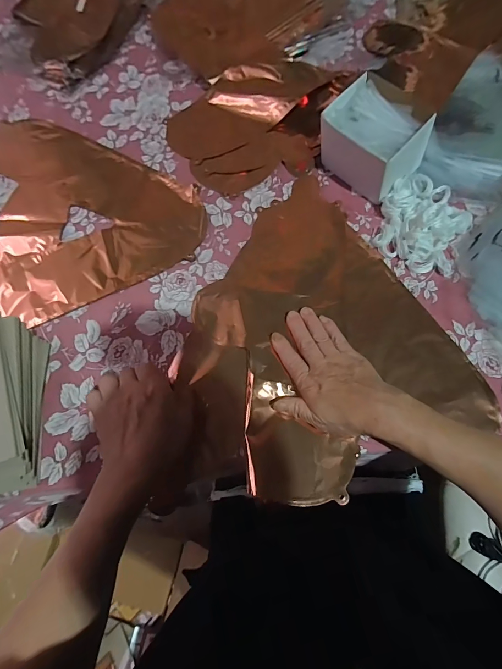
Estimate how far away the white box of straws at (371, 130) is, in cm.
45.8
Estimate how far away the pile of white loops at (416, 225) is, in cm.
44.6
